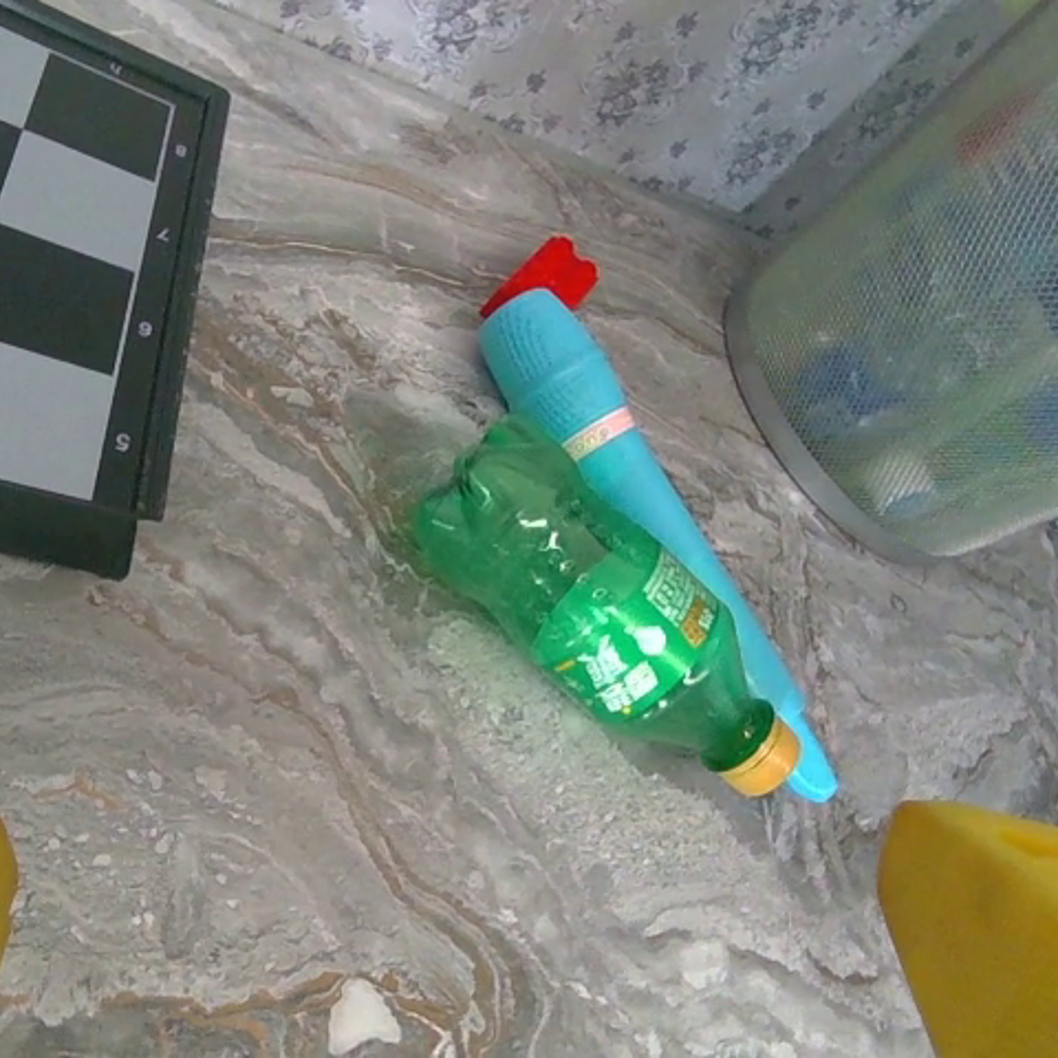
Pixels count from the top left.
In a top-to-bottom list of what's in the photo, would the green bottle at 587,594 be placed ahead of the red cap at 554,270?
1: yes 2: no
-> 2
Looking from the bottom of the picture upward, is the red cap at 554,270 seen earlier than the green bottle at 587,594?
1: yes 2: no
-> 2
